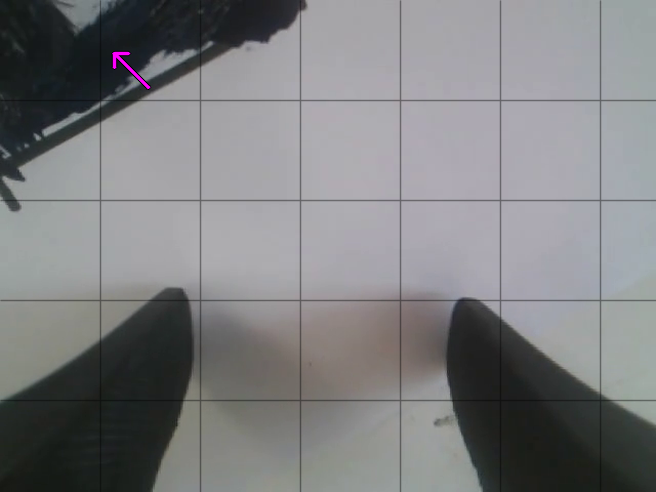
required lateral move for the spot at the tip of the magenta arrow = Left
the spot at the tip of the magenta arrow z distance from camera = 12 centimetres
